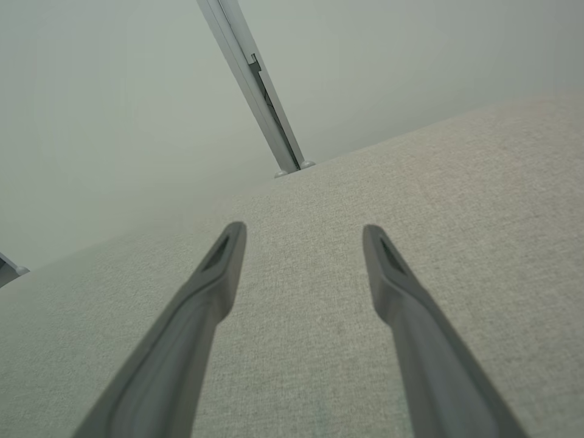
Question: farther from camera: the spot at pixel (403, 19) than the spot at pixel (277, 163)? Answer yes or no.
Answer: no

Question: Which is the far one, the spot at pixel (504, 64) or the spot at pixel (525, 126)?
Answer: the spot at pixel (504, 64)

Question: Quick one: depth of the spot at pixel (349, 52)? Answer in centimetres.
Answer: 58.1 centimeters

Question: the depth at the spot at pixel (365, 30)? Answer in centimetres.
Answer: 55.6 centimeters

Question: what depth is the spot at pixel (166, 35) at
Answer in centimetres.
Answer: 58.8 centimeters

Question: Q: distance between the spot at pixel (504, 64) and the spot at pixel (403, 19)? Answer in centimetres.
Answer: 22.8 centimeters

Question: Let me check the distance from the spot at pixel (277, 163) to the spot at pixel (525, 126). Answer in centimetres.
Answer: 52.3 centimeters

